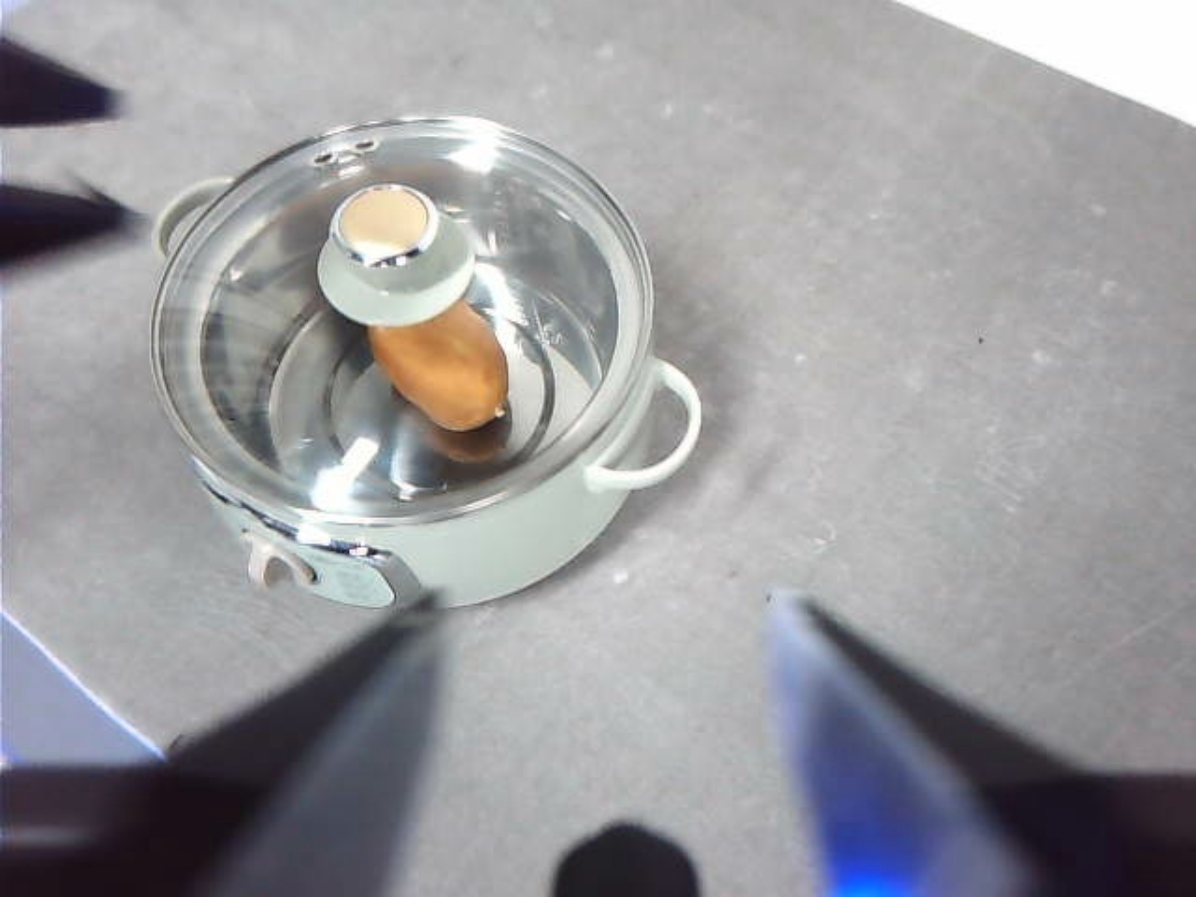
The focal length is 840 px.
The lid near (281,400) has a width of 23.8 cm.
